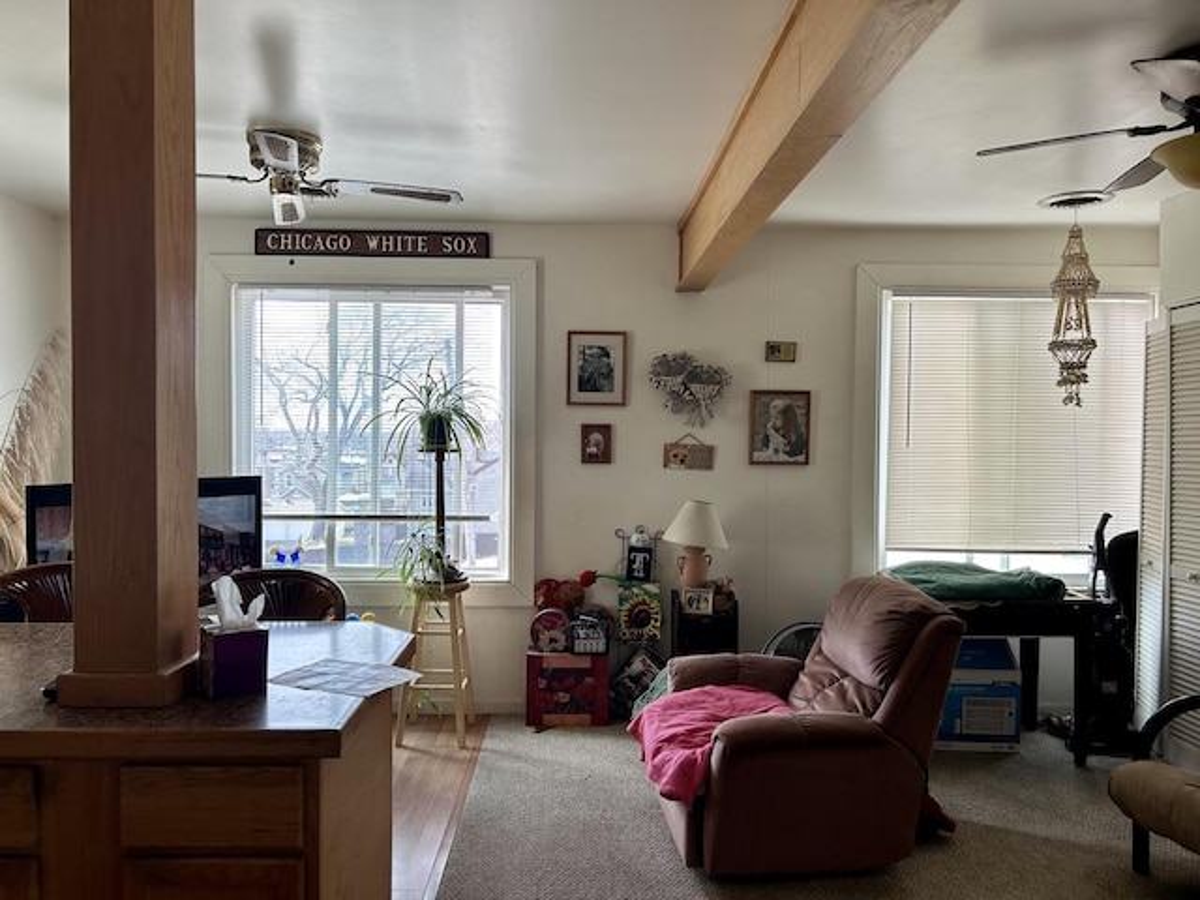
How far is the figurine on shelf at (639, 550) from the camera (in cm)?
426.2
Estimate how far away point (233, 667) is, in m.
1.551
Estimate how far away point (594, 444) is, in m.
4.352
